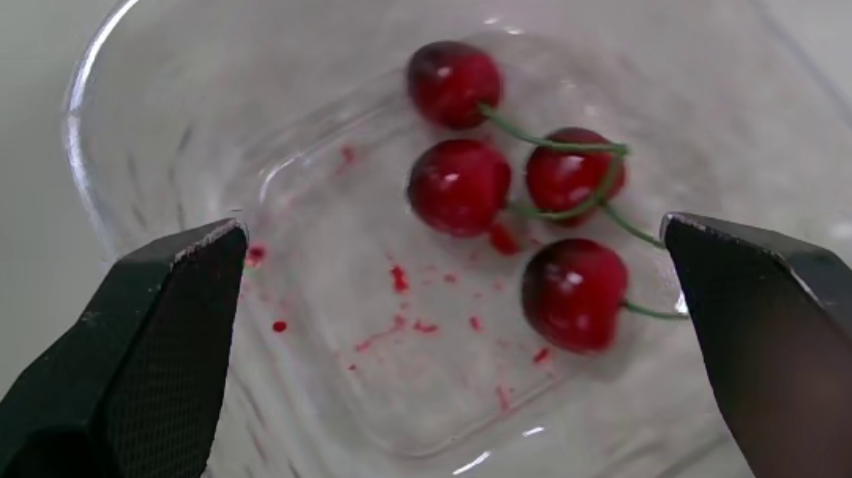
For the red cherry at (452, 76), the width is 1.1 in.
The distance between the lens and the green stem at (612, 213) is 7.5 in.
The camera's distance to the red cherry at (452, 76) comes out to 7.3 in.
